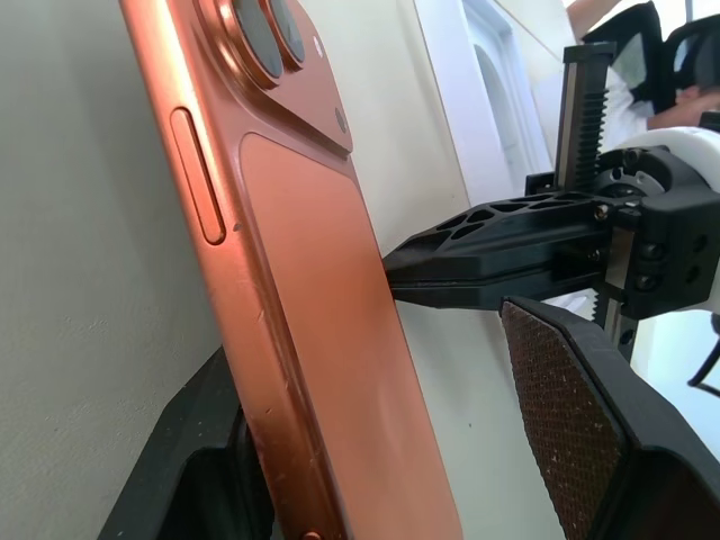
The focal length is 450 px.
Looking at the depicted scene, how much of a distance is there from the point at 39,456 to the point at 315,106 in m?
0.089

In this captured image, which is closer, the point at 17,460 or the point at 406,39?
the point at 17,460

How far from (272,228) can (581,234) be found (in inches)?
4.22

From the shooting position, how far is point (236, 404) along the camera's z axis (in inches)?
2.57

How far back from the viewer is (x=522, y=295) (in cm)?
13.8

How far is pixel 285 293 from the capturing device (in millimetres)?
64

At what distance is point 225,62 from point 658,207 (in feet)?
0.383

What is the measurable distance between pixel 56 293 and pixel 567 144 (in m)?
0.155

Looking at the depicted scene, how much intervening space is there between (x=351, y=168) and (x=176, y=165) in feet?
0.237

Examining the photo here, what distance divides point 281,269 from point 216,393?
0.072ft

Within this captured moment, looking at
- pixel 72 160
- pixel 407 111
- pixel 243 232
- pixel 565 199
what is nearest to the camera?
pixel 243 232

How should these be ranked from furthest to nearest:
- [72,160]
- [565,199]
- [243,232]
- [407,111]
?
[407,111] → [565,199] → [72,160] → [243,232]

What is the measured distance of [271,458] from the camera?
0.060 meters

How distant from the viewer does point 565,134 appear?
15.4 cm

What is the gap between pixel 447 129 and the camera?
236 mm

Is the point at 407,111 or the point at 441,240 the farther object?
the point at 407,111

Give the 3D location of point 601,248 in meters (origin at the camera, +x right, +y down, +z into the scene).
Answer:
(0.076, -0.007, 0.139)

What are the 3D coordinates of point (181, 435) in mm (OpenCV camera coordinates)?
(-25, 23, 61)

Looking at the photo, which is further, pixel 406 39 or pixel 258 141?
pixel 406 39

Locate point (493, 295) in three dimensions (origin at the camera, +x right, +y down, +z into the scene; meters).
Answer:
(0.040, 0.007, 0.133)

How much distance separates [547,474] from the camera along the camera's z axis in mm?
79

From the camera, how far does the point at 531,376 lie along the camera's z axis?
8.7cm

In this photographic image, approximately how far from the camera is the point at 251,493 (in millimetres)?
63
